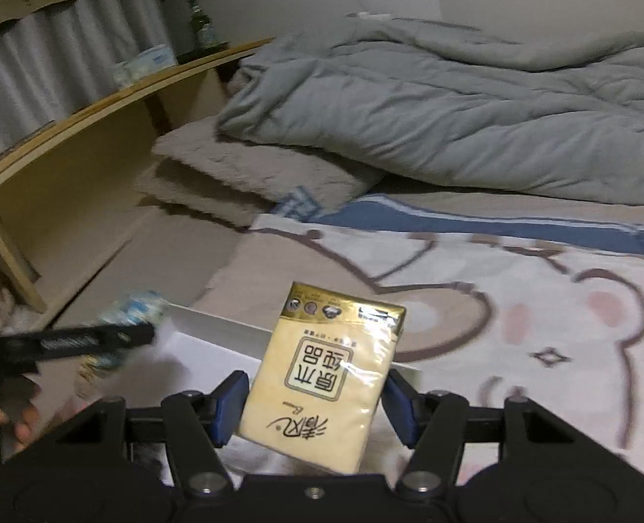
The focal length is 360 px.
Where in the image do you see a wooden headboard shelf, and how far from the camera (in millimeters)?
(80, 113), 571 millimeters

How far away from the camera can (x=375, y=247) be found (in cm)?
46.0

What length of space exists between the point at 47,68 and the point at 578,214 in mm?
1239

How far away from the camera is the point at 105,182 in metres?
0.87

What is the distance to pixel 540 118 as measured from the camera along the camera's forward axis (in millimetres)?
507

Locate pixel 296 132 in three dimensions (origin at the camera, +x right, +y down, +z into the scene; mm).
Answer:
(-42, -218, 591)

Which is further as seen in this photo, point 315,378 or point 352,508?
point 315,378

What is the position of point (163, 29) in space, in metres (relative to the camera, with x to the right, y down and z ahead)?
(-0.554, -0.839, 1.025)

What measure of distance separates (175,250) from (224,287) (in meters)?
0.24

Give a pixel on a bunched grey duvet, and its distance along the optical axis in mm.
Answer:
(456, 109), 543 mm

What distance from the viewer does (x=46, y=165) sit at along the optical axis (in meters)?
0.70

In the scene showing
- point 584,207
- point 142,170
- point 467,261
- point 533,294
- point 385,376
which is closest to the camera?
point 385,376

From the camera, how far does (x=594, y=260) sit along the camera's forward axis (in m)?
0.33

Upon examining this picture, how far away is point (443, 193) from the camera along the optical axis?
1.942ft

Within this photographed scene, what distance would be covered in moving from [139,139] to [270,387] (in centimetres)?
107.4

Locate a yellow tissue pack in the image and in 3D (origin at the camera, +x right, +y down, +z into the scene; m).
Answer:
(324, 373), at (0.001, 0.039, 0.125)

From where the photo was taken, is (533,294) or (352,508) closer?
(352,508)

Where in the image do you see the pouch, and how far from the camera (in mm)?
[133,309], 276 mm

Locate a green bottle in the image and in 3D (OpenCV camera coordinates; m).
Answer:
(199,26), at (-0.407, -0.807, 1.010)

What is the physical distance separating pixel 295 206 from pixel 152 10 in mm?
1053

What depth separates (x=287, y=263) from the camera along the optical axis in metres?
0.48

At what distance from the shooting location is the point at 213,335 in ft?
1.28

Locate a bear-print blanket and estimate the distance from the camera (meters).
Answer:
(529, 319), 0.313 meters
